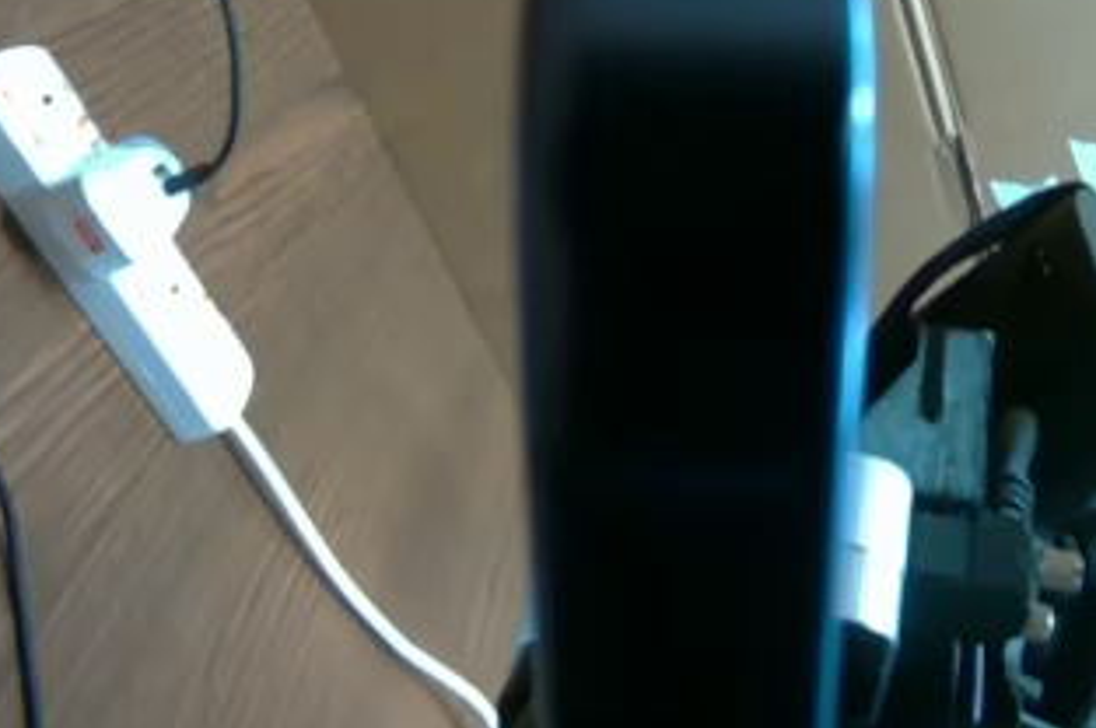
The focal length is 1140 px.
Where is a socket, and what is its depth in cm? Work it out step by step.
Location: (75, 187)
Edge pixels: (60, 276), (171, 196)
Span in the image = sqrt((171 - 60)^2 + (276 - 196)^2) = 137 px
Real span ≈ 6.3 cm
Depth = focal length * real span / span in the image = 1140 * 6.3 / 137 = 52.4 cm
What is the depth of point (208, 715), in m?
0.545
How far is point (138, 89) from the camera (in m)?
0.639
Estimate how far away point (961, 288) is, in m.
0.234
